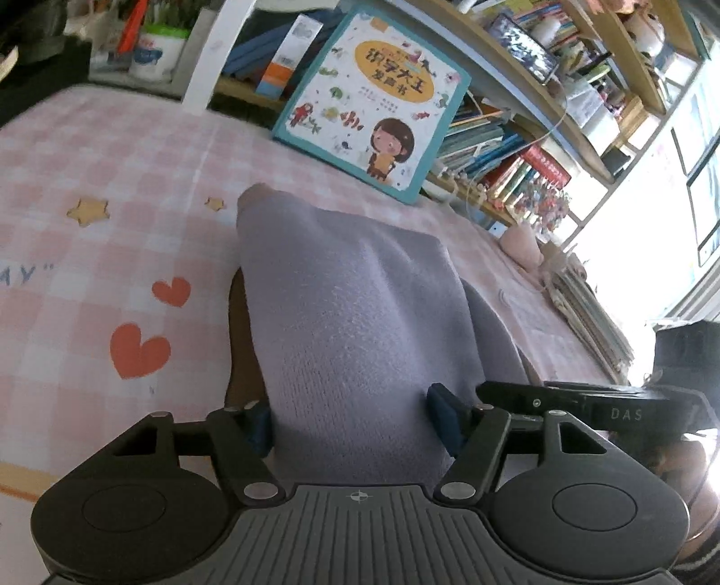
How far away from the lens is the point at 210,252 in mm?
216

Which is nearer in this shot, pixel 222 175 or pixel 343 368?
pixel 343 368

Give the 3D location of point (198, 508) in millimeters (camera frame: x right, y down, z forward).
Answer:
(-31, 38, 51)

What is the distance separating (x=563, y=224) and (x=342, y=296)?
0.93 m

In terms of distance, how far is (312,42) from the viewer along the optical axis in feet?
1.27

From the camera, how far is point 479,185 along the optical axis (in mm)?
676

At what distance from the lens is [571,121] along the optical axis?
0.52 m

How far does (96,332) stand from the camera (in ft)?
0.44

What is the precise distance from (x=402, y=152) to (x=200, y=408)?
461mm

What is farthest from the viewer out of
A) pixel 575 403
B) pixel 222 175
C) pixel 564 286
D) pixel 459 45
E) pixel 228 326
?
pixel 564 286

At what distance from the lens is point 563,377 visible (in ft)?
1.31

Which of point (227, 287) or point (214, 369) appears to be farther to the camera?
point (227, 287)

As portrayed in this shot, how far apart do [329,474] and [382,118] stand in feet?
1.60

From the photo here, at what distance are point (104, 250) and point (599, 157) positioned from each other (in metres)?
0.92

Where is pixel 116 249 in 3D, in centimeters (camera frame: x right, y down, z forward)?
(-15.6, -3.9, 17.1)

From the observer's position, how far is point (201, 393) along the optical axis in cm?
15.0

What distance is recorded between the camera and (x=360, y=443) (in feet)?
0.36
